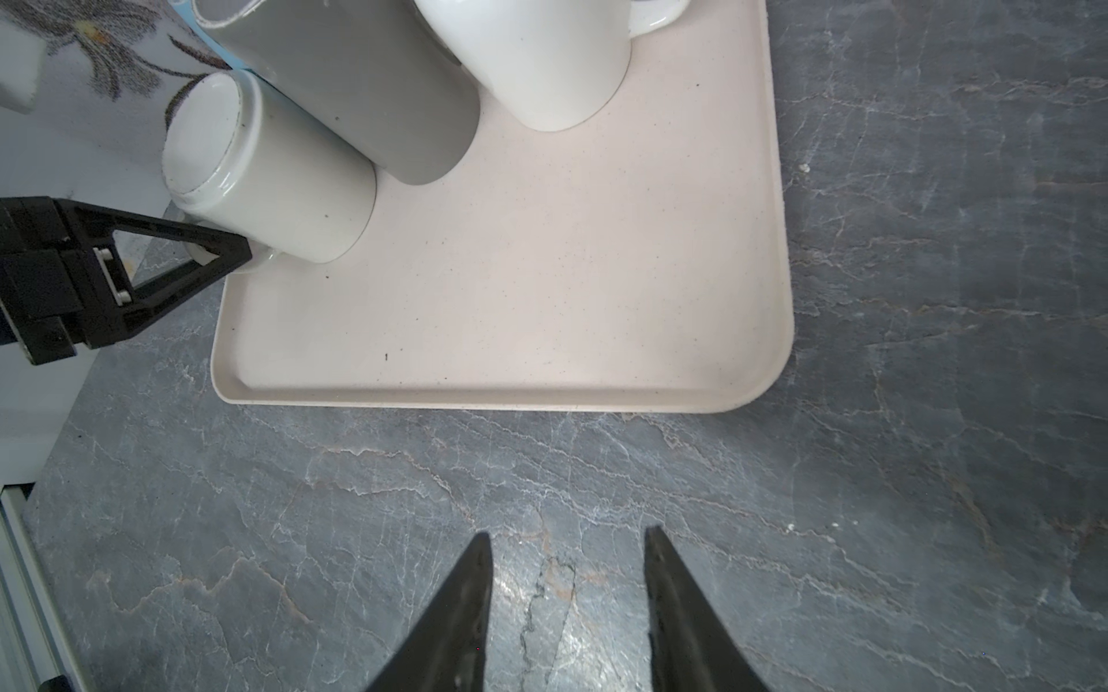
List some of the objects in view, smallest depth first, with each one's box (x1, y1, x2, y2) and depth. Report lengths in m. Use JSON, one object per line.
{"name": "gray cup", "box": [192, 0, 480, 185], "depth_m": 0.187}
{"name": "beige tray", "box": [211, 0, 793, 412], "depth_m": 0.198}

